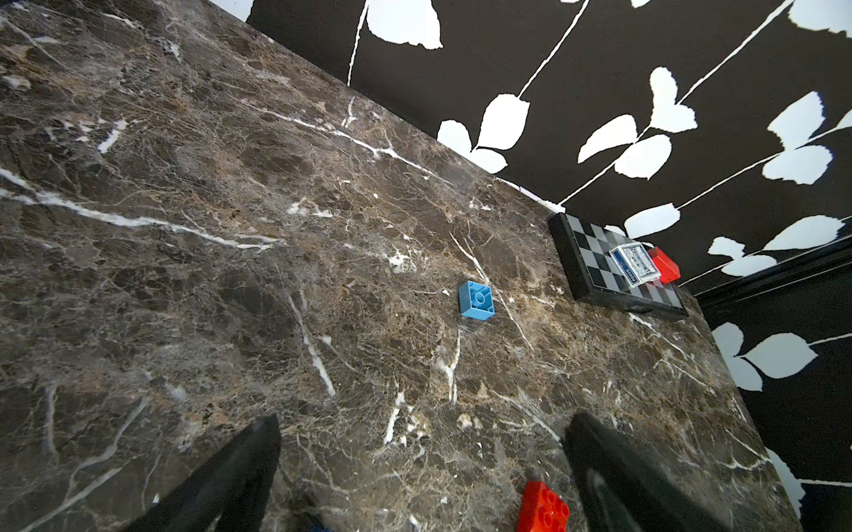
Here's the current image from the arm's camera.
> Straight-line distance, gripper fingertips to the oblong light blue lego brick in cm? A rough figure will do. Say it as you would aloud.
Twenty-four centimetres.
